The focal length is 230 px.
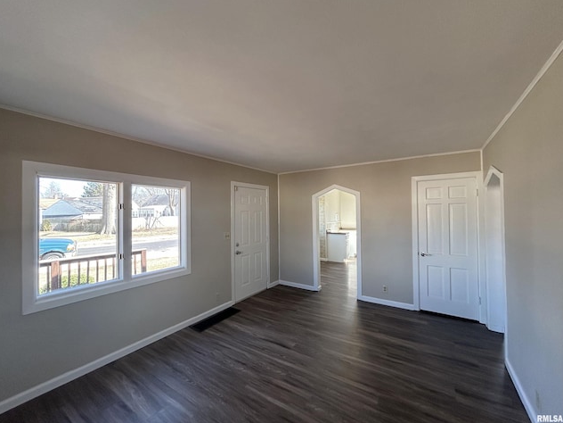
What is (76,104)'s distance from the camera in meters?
1.96

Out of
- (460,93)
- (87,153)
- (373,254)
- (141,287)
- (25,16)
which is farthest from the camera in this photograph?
(373,254)

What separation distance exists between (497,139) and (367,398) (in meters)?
2.98

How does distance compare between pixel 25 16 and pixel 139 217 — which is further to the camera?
pixel 139 217

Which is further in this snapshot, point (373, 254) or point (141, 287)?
point (373, 254)

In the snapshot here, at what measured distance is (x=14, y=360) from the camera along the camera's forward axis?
2015 mm

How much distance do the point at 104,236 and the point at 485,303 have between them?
5071 mm

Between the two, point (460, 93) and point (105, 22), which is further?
point (460, 93)

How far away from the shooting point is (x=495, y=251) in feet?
10.3

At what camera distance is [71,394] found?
2135 mm

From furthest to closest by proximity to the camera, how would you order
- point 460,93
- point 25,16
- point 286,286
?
1. point 286,286
2. point 460,93
3. point 25,16

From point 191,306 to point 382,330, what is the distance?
2.75 meters

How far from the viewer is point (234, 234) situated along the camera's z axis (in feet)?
14.0

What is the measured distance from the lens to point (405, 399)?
205cm

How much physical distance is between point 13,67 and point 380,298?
5025 millimetres

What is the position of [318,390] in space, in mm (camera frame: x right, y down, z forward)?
(339, 1646, 2167)

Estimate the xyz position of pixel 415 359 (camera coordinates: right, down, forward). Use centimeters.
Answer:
(148, 163, 261)

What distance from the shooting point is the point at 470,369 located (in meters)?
2.42

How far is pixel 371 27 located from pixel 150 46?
1.15 m

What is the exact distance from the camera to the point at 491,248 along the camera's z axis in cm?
320

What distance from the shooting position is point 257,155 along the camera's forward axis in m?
3.71

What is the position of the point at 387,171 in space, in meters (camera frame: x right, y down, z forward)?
(1.86, -0.70, 4.13)

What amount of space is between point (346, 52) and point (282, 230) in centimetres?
427
